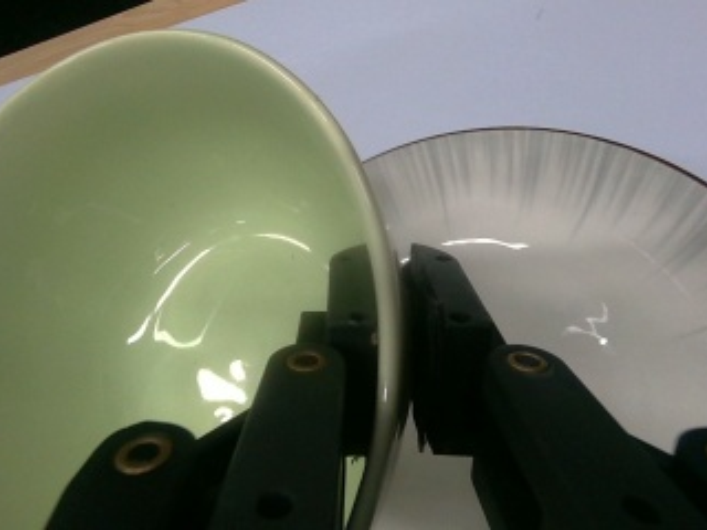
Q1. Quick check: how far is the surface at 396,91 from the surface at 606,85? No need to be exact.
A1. approx 4in

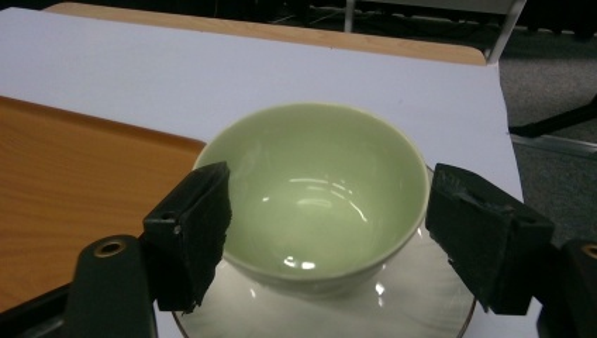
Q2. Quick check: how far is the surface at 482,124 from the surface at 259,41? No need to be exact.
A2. approx 12in

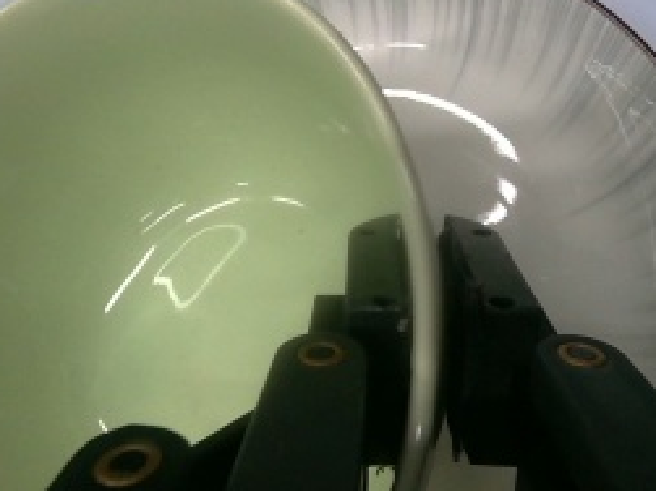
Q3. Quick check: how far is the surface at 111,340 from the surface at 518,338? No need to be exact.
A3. approx 5in

